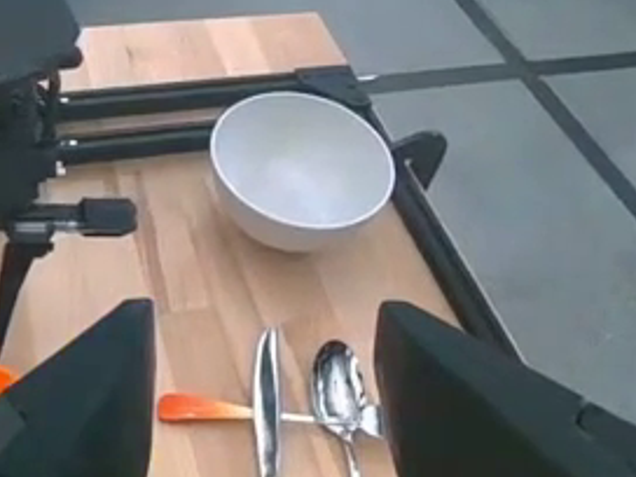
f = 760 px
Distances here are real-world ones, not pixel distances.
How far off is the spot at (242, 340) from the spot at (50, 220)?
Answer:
~192 millimetres
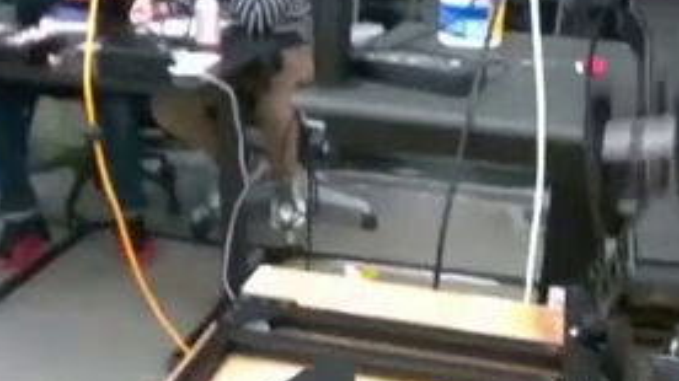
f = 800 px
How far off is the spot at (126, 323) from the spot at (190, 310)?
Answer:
~209 millimetres
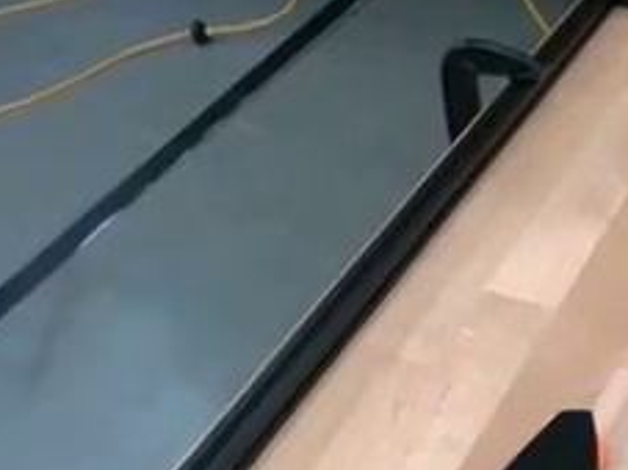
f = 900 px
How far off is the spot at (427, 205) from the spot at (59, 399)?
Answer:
~1371 millimetres
